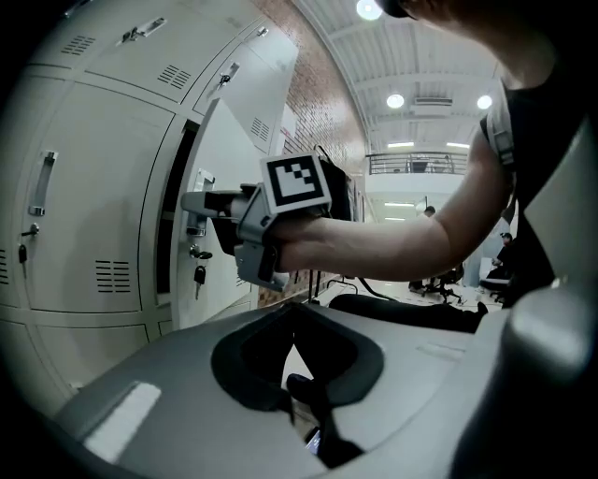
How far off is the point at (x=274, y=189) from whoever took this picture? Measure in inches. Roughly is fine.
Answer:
The point at (x=274, y=189) lies at roughly 5 in from the camera.
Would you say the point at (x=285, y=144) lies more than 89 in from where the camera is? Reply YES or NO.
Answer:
NO
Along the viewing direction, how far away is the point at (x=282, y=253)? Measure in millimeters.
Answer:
The camera sees the point at (x=282, y=253) at a depth of 161 mm.
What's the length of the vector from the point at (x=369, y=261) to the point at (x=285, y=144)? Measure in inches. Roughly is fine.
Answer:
From the point at (x=369, y=261) to the point at (x=285, y=144) it is 51 in.
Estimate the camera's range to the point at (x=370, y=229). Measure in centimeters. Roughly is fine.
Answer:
From the viewpoint of this photo, the point at (x=370, y=229) is 16 cm away.
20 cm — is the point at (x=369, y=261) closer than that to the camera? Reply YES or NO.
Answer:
YES
